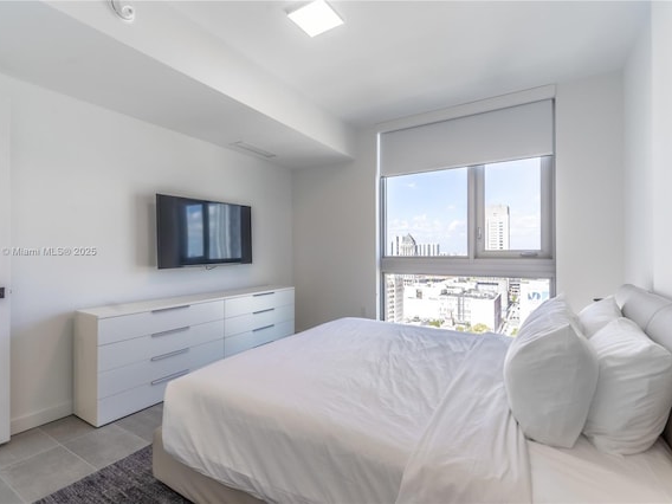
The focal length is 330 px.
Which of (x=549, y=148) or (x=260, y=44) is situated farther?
(x=549, y=148)

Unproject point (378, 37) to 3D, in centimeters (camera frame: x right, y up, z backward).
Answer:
(29, 149, -231)

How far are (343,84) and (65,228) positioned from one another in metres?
2.50

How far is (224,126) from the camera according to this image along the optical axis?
291 cm

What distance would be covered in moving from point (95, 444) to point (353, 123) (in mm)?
3652

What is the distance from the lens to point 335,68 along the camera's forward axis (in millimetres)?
2684

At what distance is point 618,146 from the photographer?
9.32 feet

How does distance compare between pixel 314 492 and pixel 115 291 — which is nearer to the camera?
pixel 314 492

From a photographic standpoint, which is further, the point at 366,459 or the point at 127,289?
the point at 127,289

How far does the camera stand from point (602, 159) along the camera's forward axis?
289 cm

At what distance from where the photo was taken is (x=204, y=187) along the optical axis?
336 cm

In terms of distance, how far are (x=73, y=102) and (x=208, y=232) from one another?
1.43 meters

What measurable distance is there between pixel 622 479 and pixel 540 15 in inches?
98.3

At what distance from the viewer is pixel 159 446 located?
155cm

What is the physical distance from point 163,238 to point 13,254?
0.98m

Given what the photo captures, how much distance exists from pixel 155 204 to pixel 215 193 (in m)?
0.70

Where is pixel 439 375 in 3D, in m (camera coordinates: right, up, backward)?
(0.48, -0.58, -1.59)

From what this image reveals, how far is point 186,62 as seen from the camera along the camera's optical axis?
81.3 inches

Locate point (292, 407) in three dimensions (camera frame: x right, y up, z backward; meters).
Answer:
(-0.16, -0.57, -1.22)

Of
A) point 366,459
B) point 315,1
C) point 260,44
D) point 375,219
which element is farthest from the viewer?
point 375,219

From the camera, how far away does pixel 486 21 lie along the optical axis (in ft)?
7.21

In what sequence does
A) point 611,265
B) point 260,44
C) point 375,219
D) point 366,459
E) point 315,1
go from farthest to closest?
point 375,219 → point 611,265 → point 260,44 → point 315,1 → point 366,459

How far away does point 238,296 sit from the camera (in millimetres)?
3170
